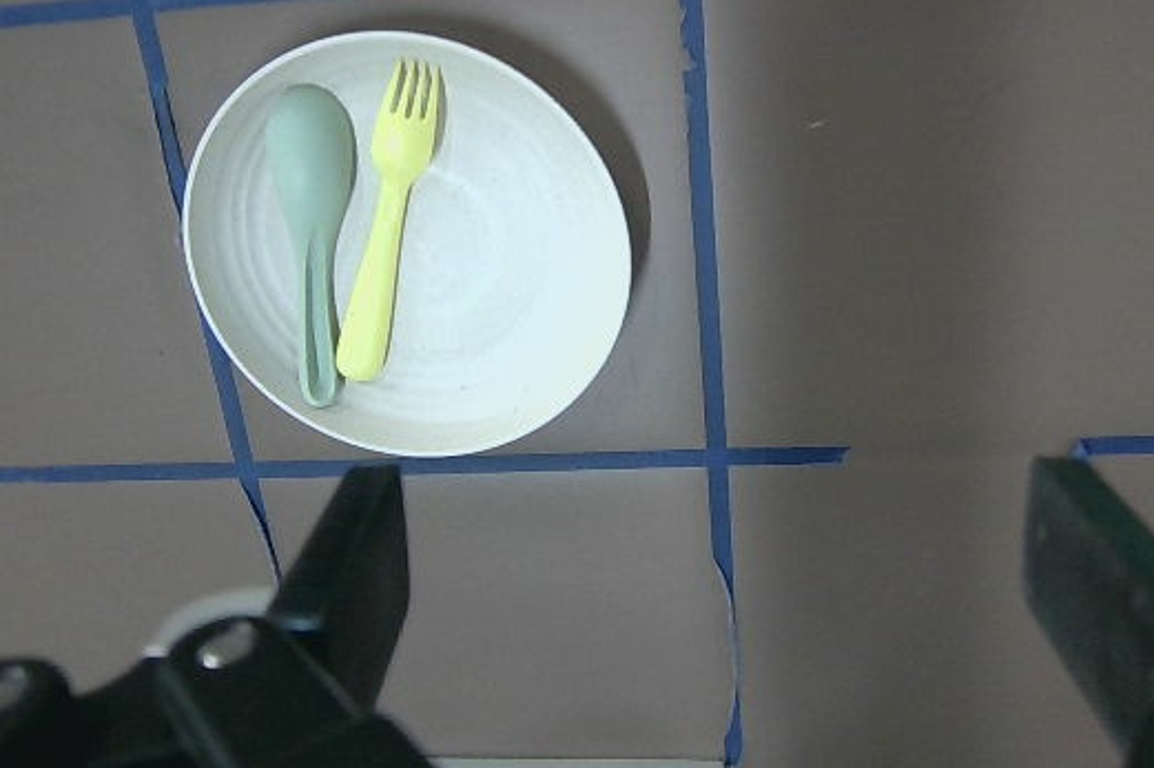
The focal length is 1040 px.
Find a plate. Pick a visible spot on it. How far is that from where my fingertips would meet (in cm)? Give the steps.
Where the fingertips would meet: at (712, 486), depth ~ 15.9 cm
Plate: at (501, 242), depth ~ 47.2 cm
Forward = object depth - fingertip depth = 47.2 - 15.9 = 31.3 cm
Right of the fingertips ~ -7.4 cm
Down from the fingertips ~ -3.5 cm
Total distance = sqrt(forward**2 + right**2 + down**2) = sqrt(31.3**2 + (-7.4)**2 + (-3.5)**2) = 32.4 cm
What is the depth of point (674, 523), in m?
0.515
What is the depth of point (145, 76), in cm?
46.0
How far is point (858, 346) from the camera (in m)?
0.475
